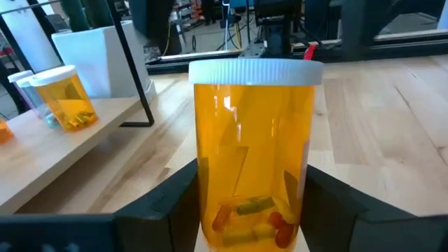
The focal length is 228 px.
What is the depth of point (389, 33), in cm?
44.0
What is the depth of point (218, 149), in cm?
7.7
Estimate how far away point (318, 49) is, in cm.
44.8
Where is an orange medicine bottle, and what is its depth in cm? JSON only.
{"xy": [252, 140], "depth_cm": 7.3}
